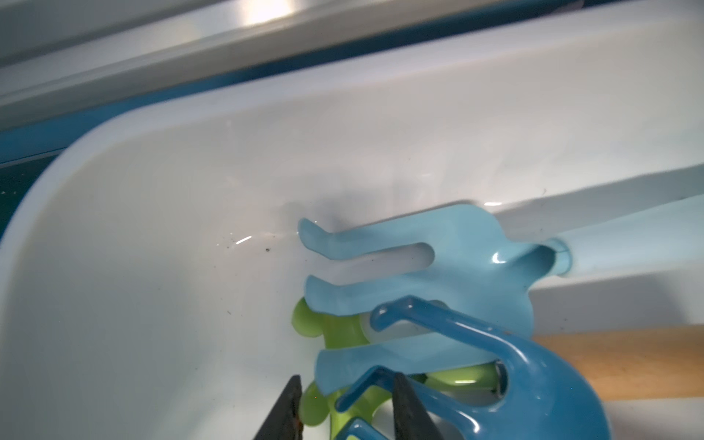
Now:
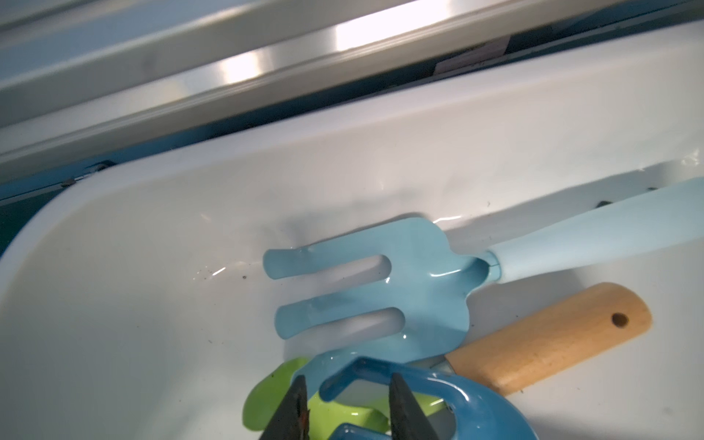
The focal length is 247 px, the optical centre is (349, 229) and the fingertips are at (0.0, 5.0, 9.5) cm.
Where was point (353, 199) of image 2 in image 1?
[394, 179]
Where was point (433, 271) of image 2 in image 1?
[487, 258]
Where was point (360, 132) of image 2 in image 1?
[410, 84]
